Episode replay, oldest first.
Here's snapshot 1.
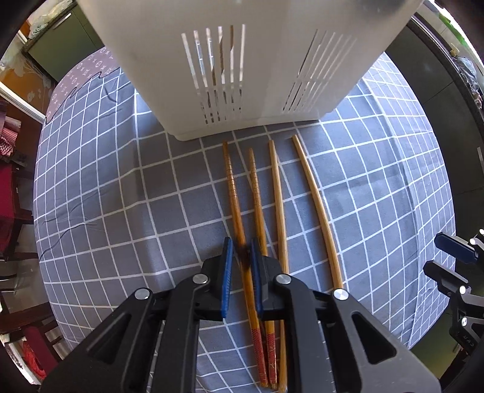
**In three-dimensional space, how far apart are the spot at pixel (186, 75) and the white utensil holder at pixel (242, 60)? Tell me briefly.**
Roughly 0.026m.

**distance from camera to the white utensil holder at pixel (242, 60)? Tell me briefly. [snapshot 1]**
Approximately 0.066m.

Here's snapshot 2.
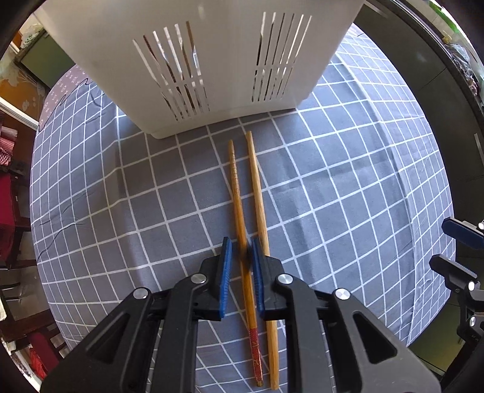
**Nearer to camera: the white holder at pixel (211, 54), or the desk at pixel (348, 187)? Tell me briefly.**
The white holder, it seems.

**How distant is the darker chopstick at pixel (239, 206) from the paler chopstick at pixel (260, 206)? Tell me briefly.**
~0.015m

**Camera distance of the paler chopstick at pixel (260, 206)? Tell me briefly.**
Estimated at 0.131m.

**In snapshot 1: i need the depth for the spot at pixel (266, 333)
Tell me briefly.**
0.117m, roughly.

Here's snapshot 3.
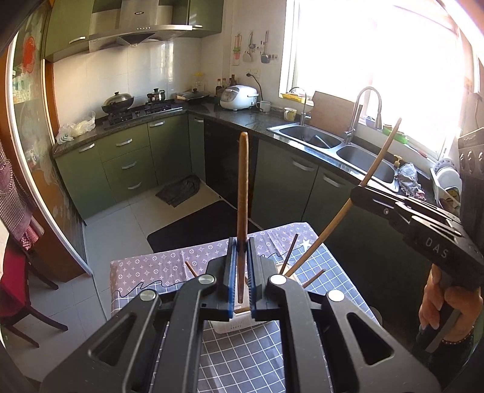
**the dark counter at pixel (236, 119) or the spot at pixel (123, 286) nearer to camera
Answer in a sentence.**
I'd say the spot at pixel (123, 286).

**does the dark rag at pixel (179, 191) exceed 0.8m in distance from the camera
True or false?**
True

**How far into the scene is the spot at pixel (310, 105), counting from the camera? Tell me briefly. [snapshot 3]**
1.220m.

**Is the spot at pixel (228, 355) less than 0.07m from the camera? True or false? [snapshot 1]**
False

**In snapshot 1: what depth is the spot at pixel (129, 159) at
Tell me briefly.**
About 0.136m.

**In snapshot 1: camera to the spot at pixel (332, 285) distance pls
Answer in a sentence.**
That's 0.126m.

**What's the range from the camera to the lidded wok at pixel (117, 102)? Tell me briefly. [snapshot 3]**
Close to 1.151m.

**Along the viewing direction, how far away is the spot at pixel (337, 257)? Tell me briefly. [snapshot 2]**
About 0.129m from the camera.

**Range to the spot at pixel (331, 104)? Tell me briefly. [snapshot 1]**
About 0.116m from the camera.

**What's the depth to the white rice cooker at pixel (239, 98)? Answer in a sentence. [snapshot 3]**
The white rice cooker at pixel (239, 98) sits about 1.375m away.

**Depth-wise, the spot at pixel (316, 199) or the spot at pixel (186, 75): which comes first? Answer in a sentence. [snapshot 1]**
The spot at pixel (186, 75) is closer to the camera.

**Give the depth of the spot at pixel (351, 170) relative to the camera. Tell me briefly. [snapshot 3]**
Approximately 0.729m.

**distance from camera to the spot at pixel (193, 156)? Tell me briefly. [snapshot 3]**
About 1.807m.

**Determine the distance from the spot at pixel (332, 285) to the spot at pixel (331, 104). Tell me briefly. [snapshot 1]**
Estimated: 0.143m.

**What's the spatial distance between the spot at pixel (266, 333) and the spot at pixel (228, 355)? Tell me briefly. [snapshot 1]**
About 0.040m, straight-line.

